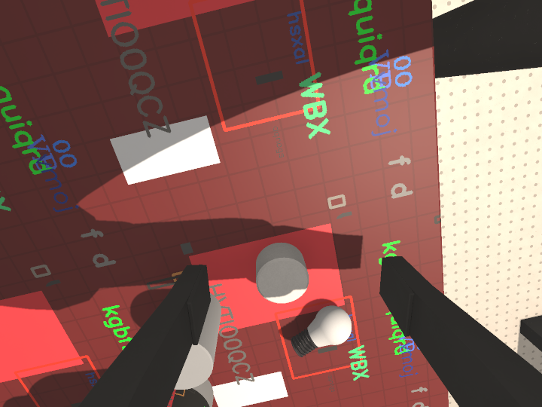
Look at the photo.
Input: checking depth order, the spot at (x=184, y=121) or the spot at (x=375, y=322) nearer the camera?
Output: the spot at (x=184, y=121)
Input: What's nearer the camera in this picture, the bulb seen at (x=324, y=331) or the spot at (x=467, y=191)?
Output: the bulb seen at (x=324, y=331)
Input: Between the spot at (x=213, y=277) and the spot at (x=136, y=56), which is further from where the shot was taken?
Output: the spot at (x=213, y=277)
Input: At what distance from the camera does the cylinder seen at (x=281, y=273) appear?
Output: approximately 17 centimetres
